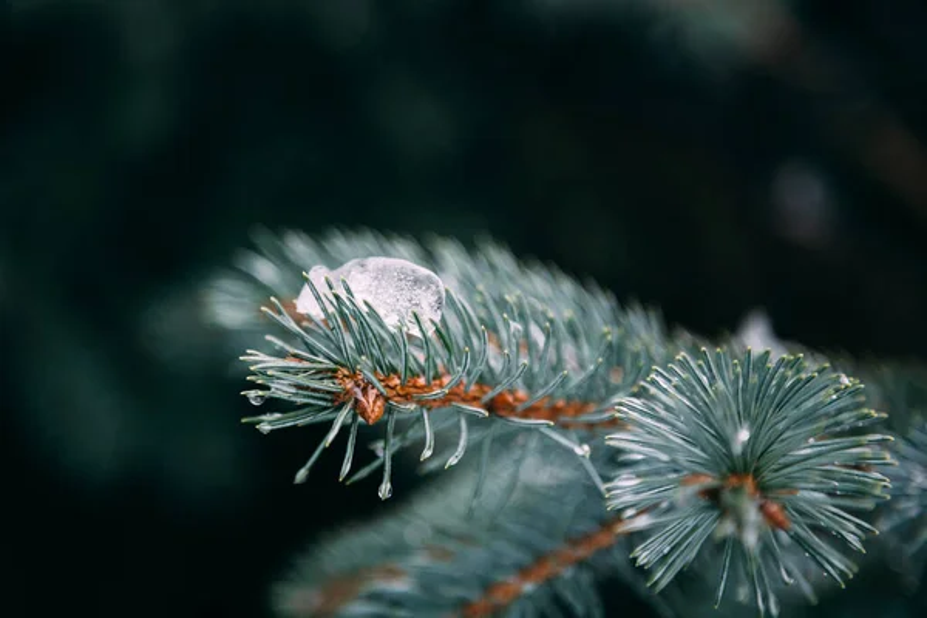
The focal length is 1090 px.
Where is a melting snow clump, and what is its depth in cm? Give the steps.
Pixel: (382, 291)
Opposite edges: (305, 285), (444, 298)
Span in the image = sqrt((444 - 305)^2 + (298 - 285)^2) = 140 px
Physical span ≈ 2.6 cm
Distance from the camera = focal length * physical span / span in the image = 1090 * 2.6 / 140 = 20.2 cm
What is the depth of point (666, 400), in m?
0.180
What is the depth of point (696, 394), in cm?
18.2
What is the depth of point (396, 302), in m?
0.203
